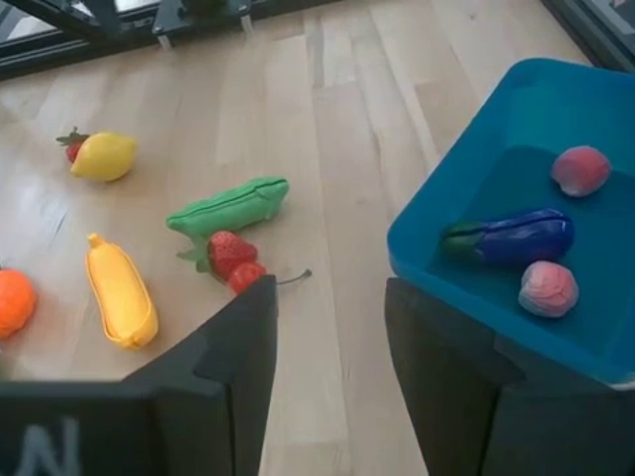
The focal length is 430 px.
Lining the jaws up with the banana located at x=127, y=312 requires a translation of 116 mm left and 87 mm down.
Distance from the fingertips to the green pea pod located at x=245, y=205: 222 mm.
Looking down the gripper's axis, the fingertips are behind the banana located at x=127, y=312 by 147 mm.
The range from the camera to the eggplant is 254 mm.
The small pink toy fruit located at x=548, y=296 sits 187 mm from the gripper's fingertips.
Taken left-right from the claw, the eggplant is located 123 mm right.
